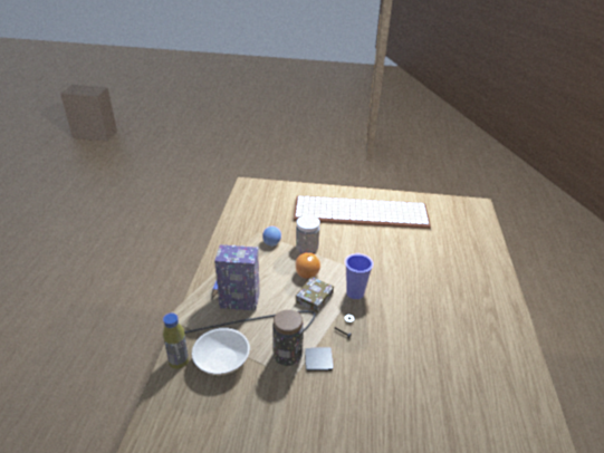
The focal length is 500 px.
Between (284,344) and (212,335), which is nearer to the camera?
(284,344)

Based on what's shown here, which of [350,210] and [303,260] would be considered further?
[350,210]

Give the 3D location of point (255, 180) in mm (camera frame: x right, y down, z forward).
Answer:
(-166, -164, 1767)

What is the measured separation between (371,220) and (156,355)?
1192mm

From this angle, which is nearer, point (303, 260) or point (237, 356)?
point (237, 356)

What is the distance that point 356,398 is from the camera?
3.463 feet

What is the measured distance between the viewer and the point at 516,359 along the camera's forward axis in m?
1.148

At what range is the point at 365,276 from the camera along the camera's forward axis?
124.2 centimetres

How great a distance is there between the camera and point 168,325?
3.396 ft

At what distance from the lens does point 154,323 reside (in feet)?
7.594

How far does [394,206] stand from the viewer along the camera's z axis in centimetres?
162.2

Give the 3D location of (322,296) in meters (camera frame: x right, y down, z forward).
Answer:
(0.051, 0.178, 1.263)

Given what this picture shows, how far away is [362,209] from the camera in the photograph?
1607 millimetres

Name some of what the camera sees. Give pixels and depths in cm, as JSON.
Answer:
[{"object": "box", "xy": [314, 294], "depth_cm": 126.9}, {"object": "bottle", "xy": [174, 341], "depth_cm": 105.6}, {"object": "cup", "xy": [357, 278], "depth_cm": 124.2}, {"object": "keyboard", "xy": [363, 212], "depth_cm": 159.2}]

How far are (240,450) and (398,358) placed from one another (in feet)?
1.338

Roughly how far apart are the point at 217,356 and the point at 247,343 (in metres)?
0.077

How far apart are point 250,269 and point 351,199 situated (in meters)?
0.618

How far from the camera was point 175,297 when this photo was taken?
8.045 ft
